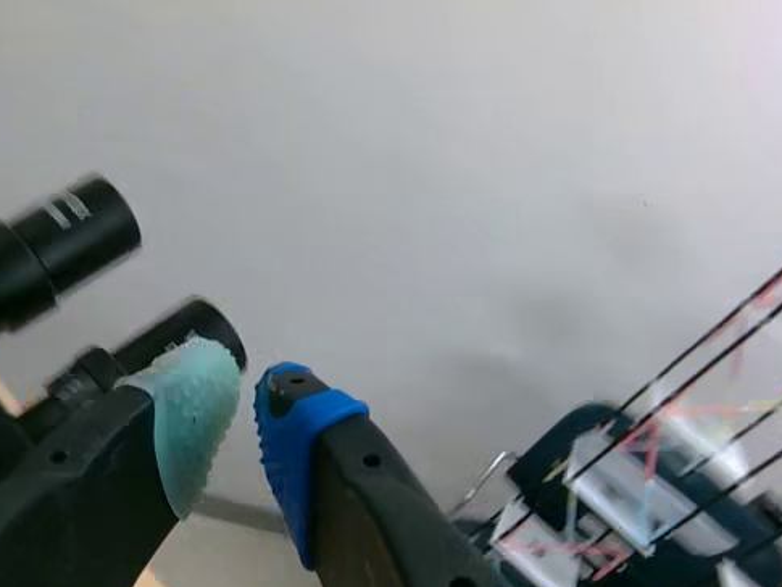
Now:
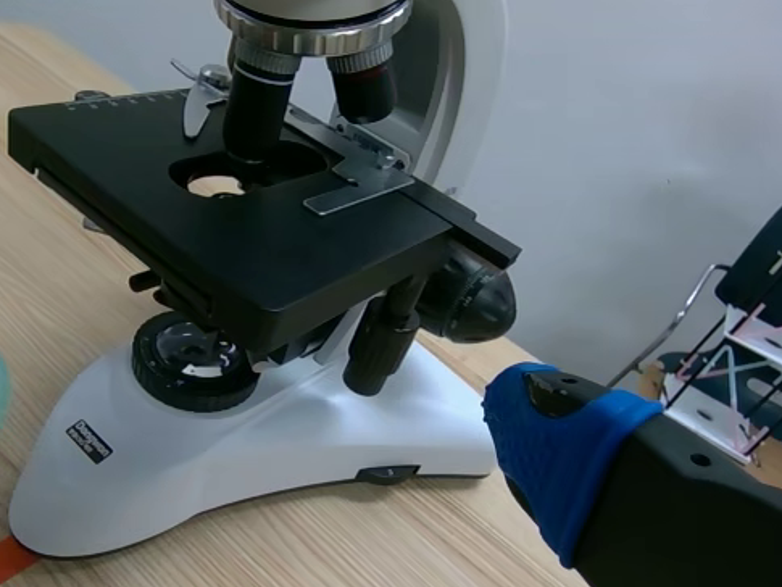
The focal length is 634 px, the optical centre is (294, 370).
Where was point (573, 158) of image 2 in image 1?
[397, 322]
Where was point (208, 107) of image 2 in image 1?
out of view
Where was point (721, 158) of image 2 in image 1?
[530, 348]
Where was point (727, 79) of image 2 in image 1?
[541, 283]
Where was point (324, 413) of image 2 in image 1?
out of view
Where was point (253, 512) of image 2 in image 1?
out of view
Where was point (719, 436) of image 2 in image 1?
out of view
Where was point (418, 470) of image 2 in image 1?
out of view
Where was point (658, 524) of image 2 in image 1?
on the gripper
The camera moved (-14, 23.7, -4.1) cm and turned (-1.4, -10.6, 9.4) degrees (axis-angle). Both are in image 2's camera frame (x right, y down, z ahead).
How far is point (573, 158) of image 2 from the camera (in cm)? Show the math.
In image 1: (397, 322)
Lens distortion: small
Corrected for the turn = (397, 322) rotated by (1.4, 10.6, -9.4) degrees = (511, 277)
Disparity in y = 277 − 158 = 119 px
Pixels from centre = 277 − 370 = -93 px
Depth = (focal length × move down − pixels from centre × move ahead) ÷ disparity = (634 × 23.7 − (-93) × (-4.1)) ÷ 119 = (15025.8 − 381.3) ÷ 119 = 14644.5 ÷ 119 = 123.1 cm
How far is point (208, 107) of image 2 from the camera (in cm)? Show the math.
In image 1: out of view, so can't triangulate
Estimated depth ≈ 27.9 cm
